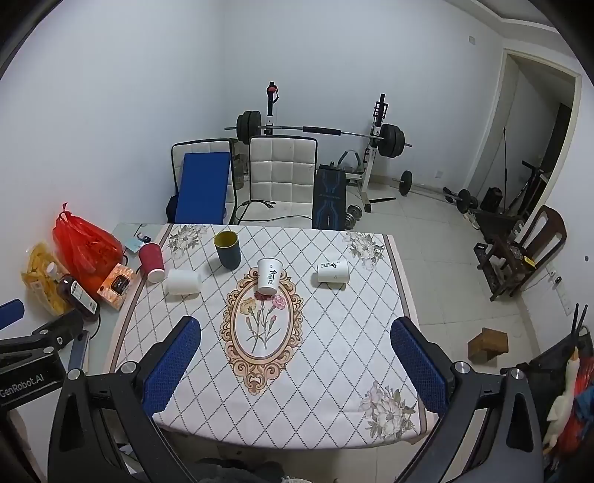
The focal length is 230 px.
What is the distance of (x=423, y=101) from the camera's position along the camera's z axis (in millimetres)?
1725

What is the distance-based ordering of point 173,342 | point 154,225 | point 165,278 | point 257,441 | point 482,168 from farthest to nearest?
point 482,168 > point 154,225 > point 165,278 > point 257,441 > point 173,342

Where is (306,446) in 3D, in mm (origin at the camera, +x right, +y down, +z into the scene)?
(25, 426, 365)

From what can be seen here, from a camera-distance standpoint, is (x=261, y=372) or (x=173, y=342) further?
(x=261, y=372)

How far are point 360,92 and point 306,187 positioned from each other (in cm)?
134.8

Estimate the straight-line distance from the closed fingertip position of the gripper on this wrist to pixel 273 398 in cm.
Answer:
43.8

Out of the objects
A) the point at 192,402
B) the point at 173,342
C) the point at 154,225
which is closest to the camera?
the point at 173,342

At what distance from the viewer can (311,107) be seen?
193.6cm

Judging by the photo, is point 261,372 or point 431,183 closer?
point 261,372

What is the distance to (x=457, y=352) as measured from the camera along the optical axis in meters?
1.173

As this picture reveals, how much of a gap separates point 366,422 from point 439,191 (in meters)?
3.002

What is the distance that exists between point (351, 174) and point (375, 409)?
2.316 metres

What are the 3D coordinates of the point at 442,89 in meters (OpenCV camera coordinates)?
(1.559, -1.714, 1.567)

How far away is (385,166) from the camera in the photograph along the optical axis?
2391mm

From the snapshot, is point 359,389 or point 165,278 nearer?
point 359,389

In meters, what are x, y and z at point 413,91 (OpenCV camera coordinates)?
(1.200, -1.628, 1.670)

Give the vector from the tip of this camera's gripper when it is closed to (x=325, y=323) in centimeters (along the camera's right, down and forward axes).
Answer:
(7.9, 15.3, 45.6)

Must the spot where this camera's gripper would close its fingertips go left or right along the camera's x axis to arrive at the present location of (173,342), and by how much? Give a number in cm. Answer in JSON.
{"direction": "left", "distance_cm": 5.4}

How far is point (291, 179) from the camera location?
135.9cm

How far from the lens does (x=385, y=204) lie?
2273 mm

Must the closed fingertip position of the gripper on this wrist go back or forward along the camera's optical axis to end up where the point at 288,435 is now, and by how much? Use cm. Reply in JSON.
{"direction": "forward", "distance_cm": 25.4}

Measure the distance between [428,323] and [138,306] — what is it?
5.393ft

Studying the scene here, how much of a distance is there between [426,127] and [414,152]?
13.59 inches

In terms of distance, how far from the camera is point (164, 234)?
0.783m

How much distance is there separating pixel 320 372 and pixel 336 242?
45.1 cm

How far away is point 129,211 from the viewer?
0.905m

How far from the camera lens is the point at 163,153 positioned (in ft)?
3.632
